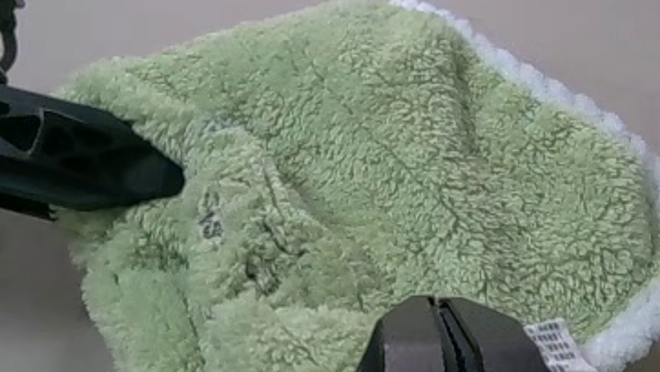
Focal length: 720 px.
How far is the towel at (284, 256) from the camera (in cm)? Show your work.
Real size ~ 13.7 cm
Edge pixels: (94, 322), (636, 137)
Size in the image = sqrt((636 - 94)**2 + (322 - 137)**2) = 573 px
Depth = focal length * real size / size in the image = 720 * 13.7 / 573 = 17.2 cm
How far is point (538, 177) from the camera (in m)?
0.170
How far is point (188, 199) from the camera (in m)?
0.166
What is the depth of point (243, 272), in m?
0.147
